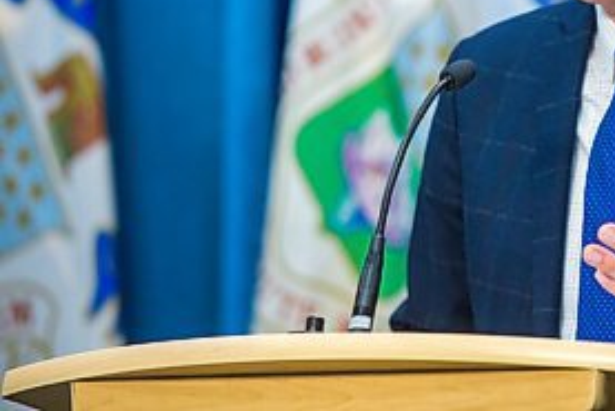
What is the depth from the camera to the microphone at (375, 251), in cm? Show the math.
Opposite edges: (457, 59), (348, 330)
Real size parallel to the image plane: about 34.9 cm
Size in the image = sqrt((457 - 348)^2 + (330 - 59)^2) = 292 px
Focal length: about 4000 px
Distance from the camera = focal length * real size / size in the image = 4000 * 34.9 / 292 = 478.1 cm
